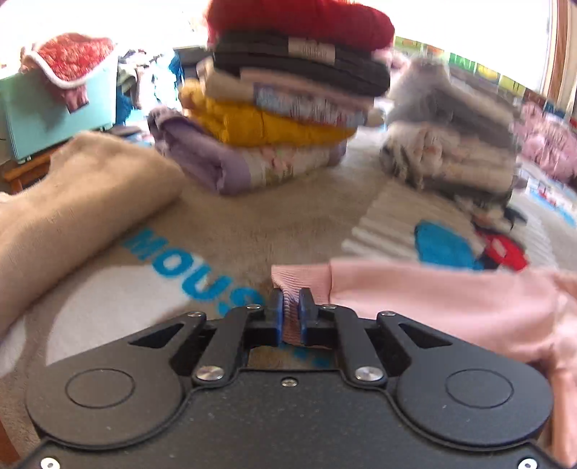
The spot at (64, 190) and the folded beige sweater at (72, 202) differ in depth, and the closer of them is the folded beige sweater at (72, 202).
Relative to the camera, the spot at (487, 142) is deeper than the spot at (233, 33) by 109 mm.
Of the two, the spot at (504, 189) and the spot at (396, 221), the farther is the spot at (504, 189).
